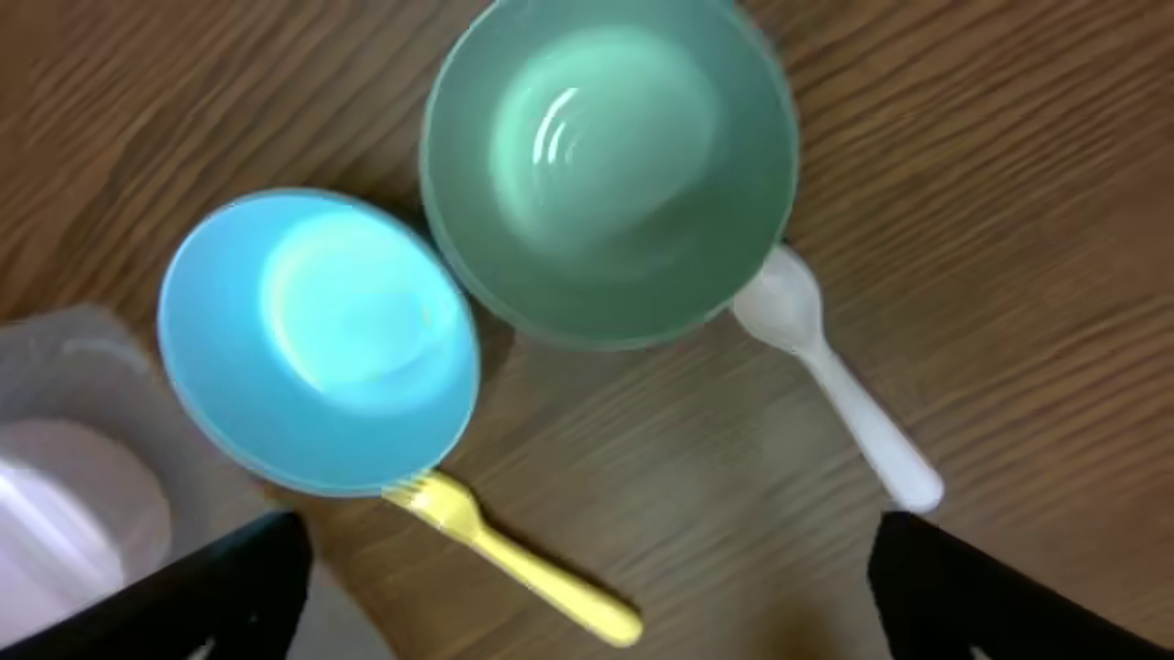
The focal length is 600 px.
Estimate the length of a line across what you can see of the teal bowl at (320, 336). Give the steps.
Actual size ≈ 12.3 cm
Edge pixels: (169, 267), (469, 417)
Apparent size = √((469 - 169)² + (417 - 267)²) = 335 px
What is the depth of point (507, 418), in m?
0.28
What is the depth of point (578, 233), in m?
0.24
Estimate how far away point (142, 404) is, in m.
0.28
